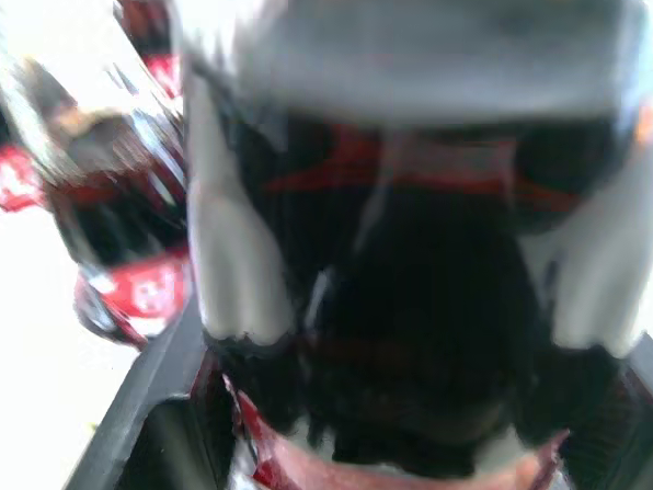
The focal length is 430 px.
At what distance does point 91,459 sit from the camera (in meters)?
0.055

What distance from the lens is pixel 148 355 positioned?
0.216ft

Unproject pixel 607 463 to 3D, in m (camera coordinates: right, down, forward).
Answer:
(0.041, 0.032, 0.063)

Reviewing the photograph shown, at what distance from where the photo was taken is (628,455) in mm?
61

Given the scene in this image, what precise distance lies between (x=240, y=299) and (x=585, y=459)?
5.7cm

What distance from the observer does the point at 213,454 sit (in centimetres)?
6.5

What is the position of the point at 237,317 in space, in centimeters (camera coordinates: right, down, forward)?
(-1.2, 1.0, 5.9)

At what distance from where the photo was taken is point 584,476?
0.216 feet

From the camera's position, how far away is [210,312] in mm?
63

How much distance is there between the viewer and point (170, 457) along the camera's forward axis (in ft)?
0.201

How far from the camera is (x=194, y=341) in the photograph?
6.7cm

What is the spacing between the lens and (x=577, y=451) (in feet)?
0.219

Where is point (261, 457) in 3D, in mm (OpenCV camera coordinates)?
(-11, 34, 69)
